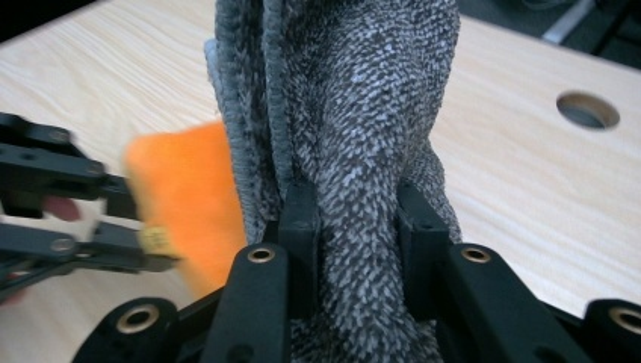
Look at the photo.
What's the camera's distance to the grey fuzzy cloth at (x=354, y=106)?
Answer:
8.3 cm.
The spot at (x=354, y=324) is how far from the camera?
Answer:
7.0 cm.
What's the depth to the spot at (x=298, y=230)?
Answer:
7.1 cm.
Of the two, the spot at (x=549, y=68) and the spot at (x=357, y=303), which one is farther back?
Answer:
The spot at (x=549, y=68).
If I'm looking through this camera, how far away is the spot at (x=235, y=152)?
Answer:
9.0 cm.
Which has the lower depth value, the spot at (x=614, y=67) or the spot at (x=395, y=250)?
Answer:
The spot at (x=395, y=250).
Based on this photo, what's the distance between the spot at (x=549, y=68) and the grey fuzzy cloth at (x=354, y=106)?
Answer:
34.1 cm.
